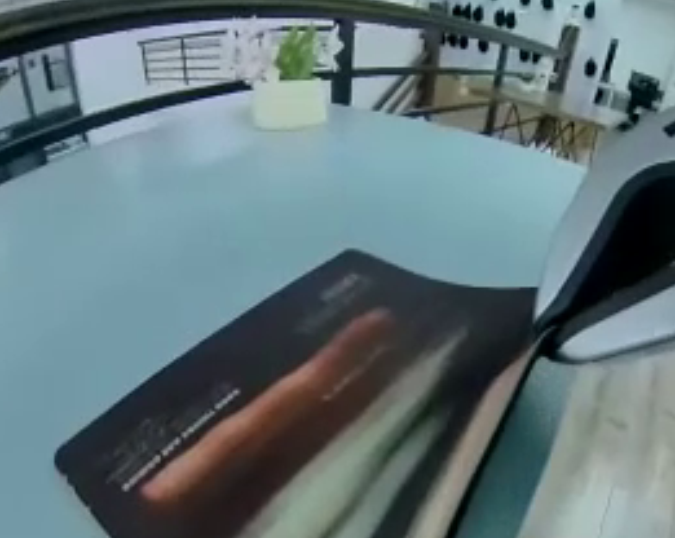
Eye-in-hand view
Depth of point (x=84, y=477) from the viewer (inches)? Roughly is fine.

6 in

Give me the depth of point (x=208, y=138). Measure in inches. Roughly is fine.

25 in

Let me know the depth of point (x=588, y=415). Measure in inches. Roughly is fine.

39 in

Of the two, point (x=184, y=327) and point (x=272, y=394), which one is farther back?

point (x=184, y=327)

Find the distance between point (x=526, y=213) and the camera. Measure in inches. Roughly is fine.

15 in

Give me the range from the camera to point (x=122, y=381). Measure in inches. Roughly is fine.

8 in

